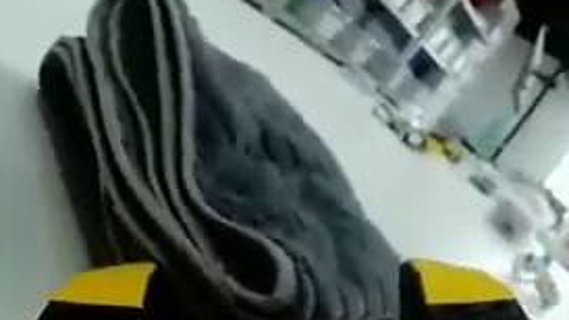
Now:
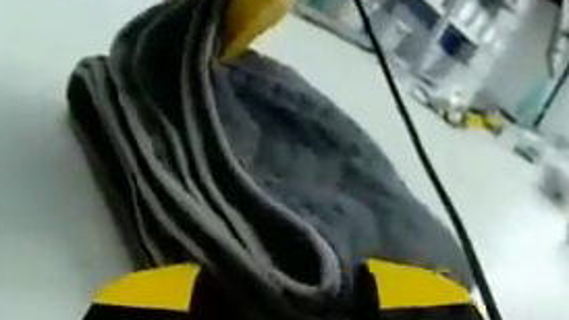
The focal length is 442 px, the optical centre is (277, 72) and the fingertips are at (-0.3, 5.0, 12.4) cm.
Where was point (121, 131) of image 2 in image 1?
[94, 117]
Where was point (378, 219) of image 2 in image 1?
[335, 236]
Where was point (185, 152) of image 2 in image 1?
[153, 145]
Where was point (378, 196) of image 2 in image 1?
[336, 213]
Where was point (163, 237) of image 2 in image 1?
[124, 234]
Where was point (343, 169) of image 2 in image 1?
[304, 182]
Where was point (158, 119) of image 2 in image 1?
[131, 105]
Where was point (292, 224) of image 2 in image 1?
[248, 233]
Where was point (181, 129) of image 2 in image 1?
[152, 119]
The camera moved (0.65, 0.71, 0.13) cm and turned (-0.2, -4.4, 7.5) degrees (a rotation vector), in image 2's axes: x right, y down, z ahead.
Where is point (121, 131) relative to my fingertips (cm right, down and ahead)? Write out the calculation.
Same point in image 1: (94, 117)
Lens distortion: too large to triangulate
Estimated depth ~ 16.9 cm
Right of the camera ~ -6.3 cm
Down from the camera ~ 2.4 cm
From the fingertips = (right, down, depth) - fingertips = (-6.3, 2.4, 16.9) - (-0.3, 5.0, 12.4) = (-6.0, -2.6, 4.5) cm
Would the fingertips close on that exact spot? no
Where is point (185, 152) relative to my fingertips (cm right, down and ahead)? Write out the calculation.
Same point in image 1: (153, 145)
Lens distortion: too large to triangulate
Estimated depth ~ 16.0 cm
Right of the camera = (x - centre x) * depth / focal length = (185 - 277) * 16.0 / 442 = -3.3 cm
Down from the camera = (y - centre y) * depth / focal length = (152 - 72) * 16.0 / 442 = 2.9 cm
From the fingertips = (right, down, depth) - fingertips = (-3.3, 2.9, 16.0) - (-0.3, 5.0, 12.4) = (-3.0, -2.1, 3.6) cm
Would the fingertips close on that exact spot? no
